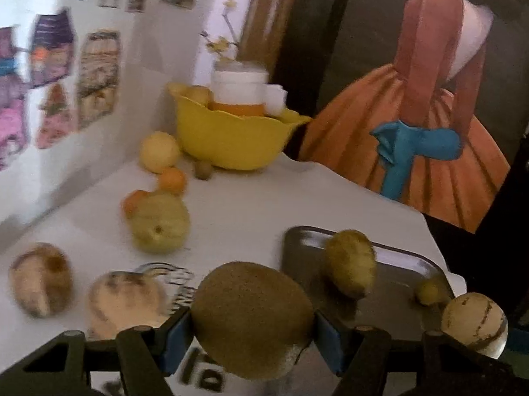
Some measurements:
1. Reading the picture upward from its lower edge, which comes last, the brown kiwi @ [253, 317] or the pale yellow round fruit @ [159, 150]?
the pale yellow round fruit
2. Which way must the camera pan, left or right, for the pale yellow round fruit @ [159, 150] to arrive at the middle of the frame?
left
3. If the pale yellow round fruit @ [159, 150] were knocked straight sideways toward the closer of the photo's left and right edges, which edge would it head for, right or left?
left
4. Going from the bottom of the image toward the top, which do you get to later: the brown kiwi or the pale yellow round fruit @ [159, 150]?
the pale yellow round fruit
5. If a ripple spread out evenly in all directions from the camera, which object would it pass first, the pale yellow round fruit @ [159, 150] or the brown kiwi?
the brown kiwi
